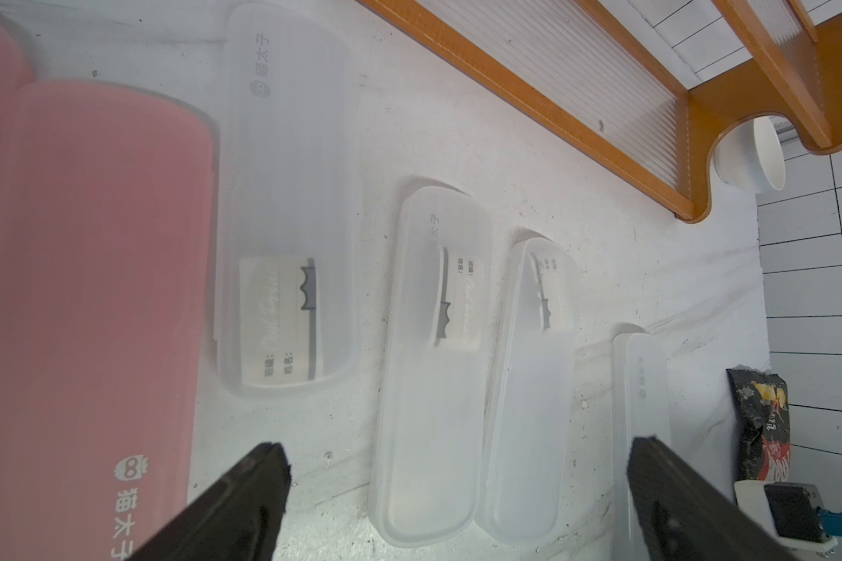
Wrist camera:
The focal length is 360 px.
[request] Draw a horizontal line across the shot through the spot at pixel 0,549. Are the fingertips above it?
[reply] Yes
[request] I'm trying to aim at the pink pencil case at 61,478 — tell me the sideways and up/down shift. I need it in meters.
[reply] Left 0.15 metres / down 0.06 metres
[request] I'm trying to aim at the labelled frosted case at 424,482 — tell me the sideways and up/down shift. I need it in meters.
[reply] Left 0.01 metres / down 0.15 metres
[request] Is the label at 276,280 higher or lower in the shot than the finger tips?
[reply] Higher
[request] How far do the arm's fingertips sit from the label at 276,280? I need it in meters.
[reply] Approx. 0.15 metres
